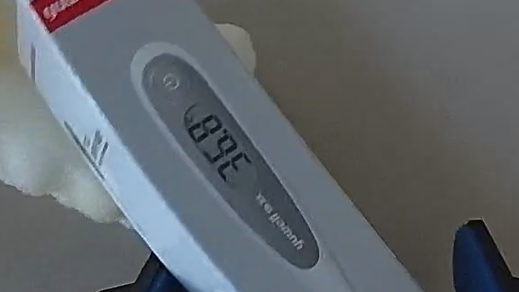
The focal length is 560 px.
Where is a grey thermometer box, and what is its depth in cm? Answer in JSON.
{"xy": [225, 179], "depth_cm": 9.3}
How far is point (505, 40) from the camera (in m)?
0.163
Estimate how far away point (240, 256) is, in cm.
8.8
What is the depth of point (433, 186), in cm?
14.1
